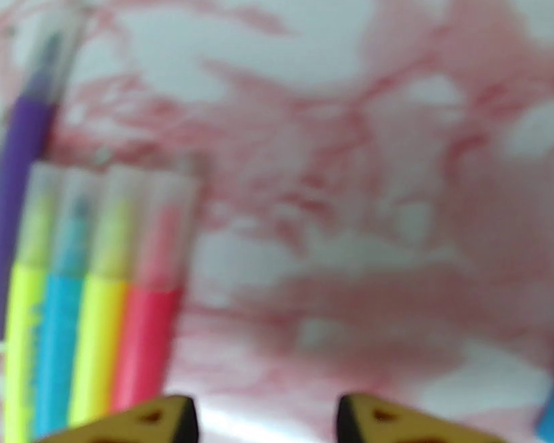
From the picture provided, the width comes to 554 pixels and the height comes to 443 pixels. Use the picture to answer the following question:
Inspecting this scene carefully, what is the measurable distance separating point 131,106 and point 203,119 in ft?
0.086

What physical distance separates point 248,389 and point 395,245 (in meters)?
0.066

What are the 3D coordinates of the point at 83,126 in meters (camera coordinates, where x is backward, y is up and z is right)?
(-0.146, 0.033, -0.068)

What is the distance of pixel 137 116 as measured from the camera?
0.143 m

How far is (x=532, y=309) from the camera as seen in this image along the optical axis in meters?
0.130

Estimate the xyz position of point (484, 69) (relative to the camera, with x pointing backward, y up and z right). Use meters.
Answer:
(-0.130, 0.049, 0.069)

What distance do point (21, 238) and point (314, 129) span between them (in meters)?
0.106

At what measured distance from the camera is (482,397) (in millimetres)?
133

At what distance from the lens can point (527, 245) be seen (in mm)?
130

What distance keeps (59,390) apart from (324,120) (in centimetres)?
12.9

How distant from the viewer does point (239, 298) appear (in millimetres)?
141

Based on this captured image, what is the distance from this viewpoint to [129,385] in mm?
133

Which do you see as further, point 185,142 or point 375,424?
point 185,142

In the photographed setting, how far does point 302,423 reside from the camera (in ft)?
0.459

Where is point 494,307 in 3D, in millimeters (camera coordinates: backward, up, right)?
(-132, -29, 71)

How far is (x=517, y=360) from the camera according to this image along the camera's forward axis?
13.1cm

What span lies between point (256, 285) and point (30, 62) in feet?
0.393

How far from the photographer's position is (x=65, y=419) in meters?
0.138

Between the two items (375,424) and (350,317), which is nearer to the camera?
(375,424)

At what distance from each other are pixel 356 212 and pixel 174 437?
88 millimetres
